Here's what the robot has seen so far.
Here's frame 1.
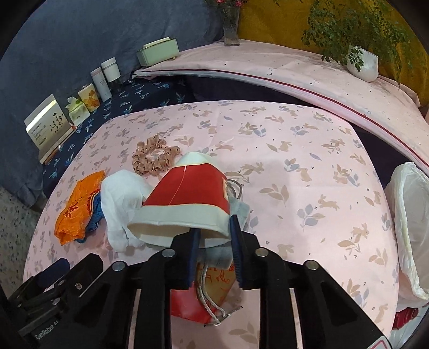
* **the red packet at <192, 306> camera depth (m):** 0.104
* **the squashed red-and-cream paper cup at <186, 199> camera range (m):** 0.121
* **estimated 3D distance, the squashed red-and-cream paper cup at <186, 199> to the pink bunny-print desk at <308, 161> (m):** 0.176
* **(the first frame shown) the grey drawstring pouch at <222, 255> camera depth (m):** 0.112
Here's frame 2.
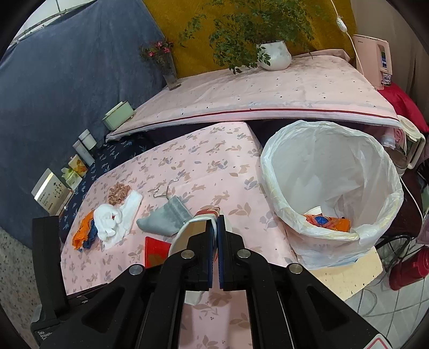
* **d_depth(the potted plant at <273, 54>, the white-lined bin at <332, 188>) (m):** 0.165
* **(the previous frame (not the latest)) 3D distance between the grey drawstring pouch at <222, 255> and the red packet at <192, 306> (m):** 0.052
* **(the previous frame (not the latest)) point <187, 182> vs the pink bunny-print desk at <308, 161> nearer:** point <187, 182>
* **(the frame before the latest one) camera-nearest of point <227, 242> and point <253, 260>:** point <253, 260>
